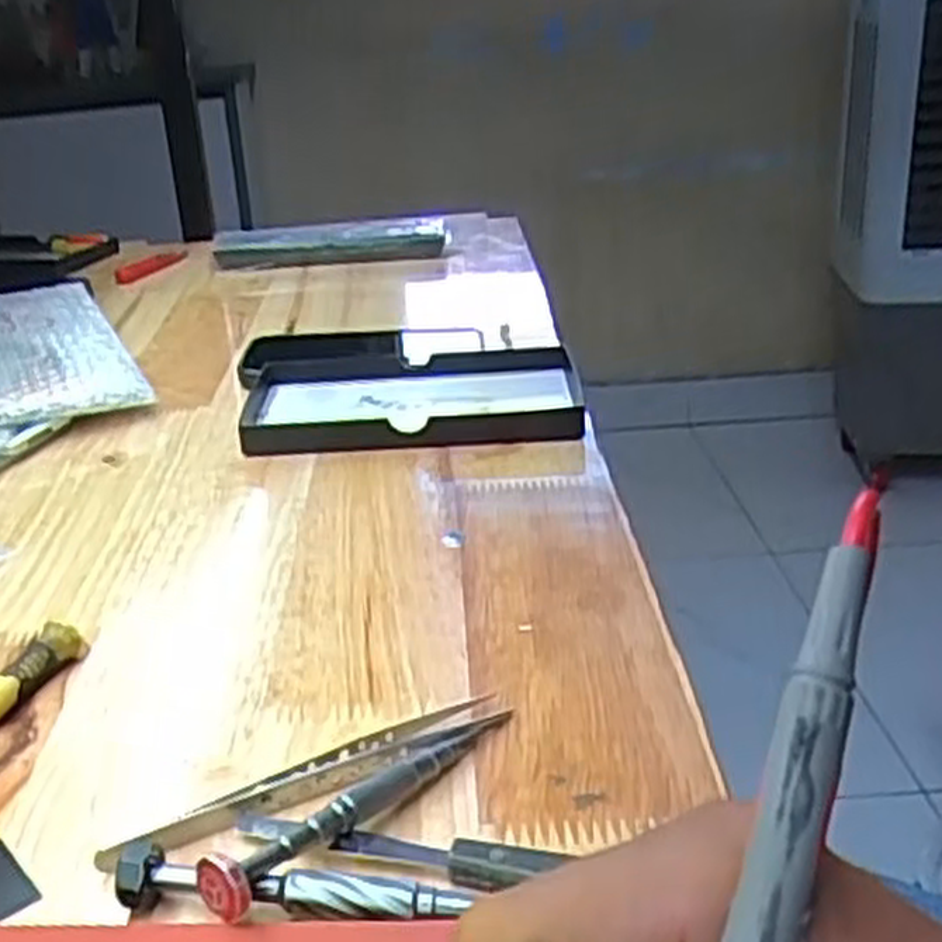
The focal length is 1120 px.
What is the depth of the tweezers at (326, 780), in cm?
33.5
